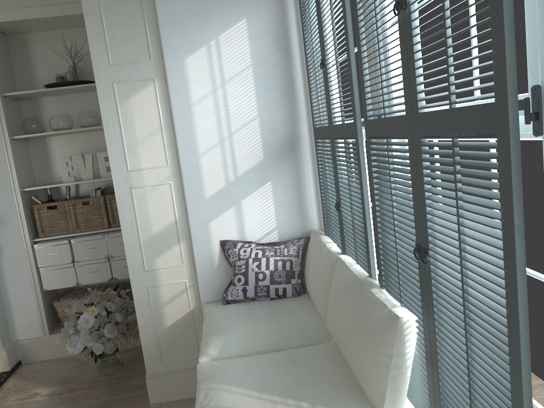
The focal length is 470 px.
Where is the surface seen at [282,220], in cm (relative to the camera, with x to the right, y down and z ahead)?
(7, 10, 286)

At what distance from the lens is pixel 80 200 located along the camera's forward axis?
12.3ft

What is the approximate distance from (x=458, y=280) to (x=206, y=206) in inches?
74.1

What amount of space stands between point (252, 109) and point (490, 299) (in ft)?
6.57

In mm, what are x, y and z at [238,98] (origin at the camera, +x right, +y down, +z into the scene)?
(-193, -613, 2738)

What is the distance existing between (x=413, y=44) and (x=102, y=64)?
2.02 metres

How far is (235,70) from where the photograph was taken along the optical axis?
2.72 metres

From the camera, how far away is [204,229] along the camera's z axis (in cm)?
282

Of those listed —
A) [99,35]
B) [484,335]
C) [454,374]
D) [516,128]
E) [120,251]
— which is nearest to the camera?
[516,128]

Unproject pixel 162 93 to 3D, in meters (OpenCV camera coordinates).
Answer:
(-0.63, -0.64, 2.72)

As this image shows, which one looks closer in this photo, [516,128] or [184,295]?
[516,128]

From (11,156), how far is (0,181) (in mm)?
213

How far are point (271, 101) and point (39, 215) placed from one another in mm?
2213

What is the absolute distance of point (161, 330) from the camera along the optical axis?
2912 mm

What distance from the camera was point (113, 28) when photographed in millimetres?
2652

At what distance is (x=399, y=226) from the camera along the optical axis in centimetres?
149

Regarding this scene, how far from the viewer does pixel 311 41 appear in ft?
7.81

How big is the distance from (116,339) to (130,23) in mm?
2039

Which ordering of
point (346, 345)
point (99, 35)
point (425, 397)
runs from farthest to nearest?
point (99, 35) → point (346, 345) → point (425, 397)

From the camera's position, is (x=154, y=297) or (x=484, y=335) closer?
(x=484, y=335)

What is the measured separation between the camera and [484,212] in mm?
980

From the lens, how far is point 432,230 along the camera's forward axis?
127 centimetres

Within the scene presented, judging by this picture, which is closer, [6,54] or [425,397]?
[425,397]
